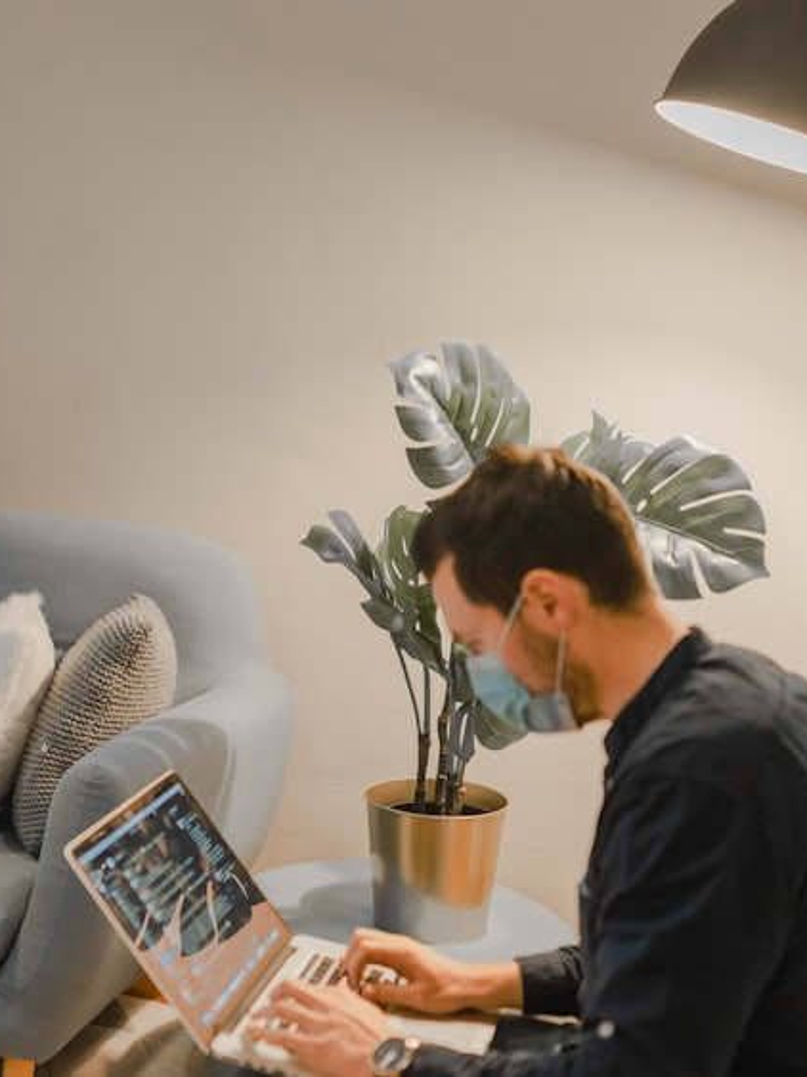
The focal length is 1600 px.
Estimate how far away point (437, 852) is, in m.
2.115
